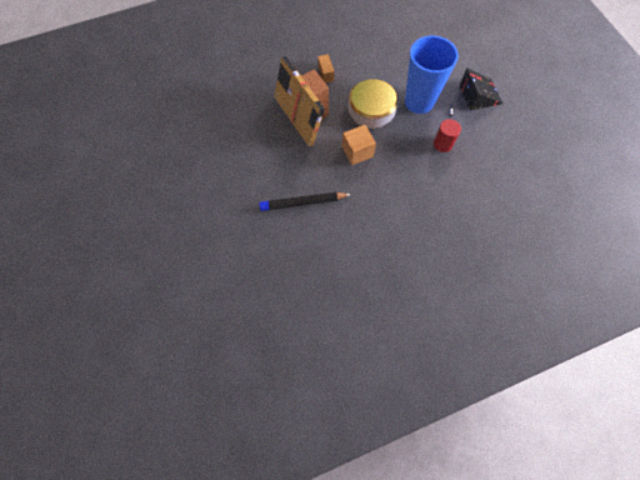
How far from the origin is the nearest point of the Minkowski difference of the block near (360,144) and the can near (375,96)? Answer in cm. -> 2.1 cm
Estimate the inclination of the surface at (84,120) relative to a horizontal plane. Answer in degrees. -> 0 deg
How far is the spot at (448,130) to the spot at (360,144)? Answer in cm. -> 14.4 cm
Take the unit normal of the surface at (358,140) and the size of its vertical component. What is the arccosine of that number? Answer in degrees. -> 0 deg
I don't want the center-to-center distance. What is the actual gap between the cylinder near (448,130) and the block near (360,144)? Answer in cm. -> 10.8 cm
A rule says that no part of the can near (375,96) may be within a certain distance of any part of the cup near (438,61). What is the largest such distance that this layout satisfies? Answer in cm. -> 1.7 cm
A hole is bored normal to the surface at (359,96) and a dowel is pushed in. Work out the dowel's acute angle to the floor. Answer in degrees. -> 89 deg
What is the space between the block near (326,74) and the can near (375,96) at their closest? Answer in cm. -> 5.1 cm
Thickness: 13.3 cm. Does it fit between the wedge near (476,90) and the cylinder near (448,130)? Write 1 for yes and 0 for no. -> 0
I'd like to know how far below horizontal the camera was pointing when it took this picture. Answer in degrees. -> 68 deg
